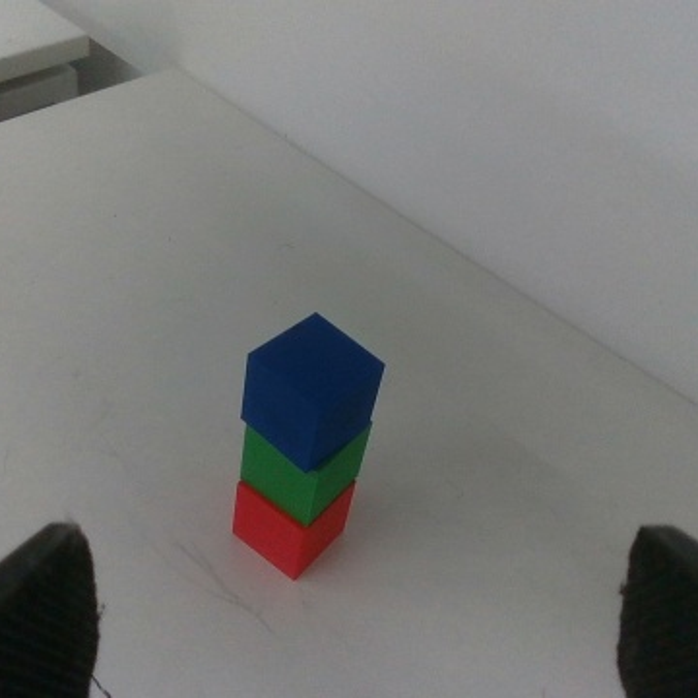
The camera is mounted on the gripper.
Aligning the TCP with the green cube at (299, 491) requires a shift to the left.
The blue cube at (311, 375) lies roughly 30.8 centimetres from the fingertips.
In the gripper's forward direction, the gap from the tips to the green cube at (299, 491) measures 31.7 centimetres.
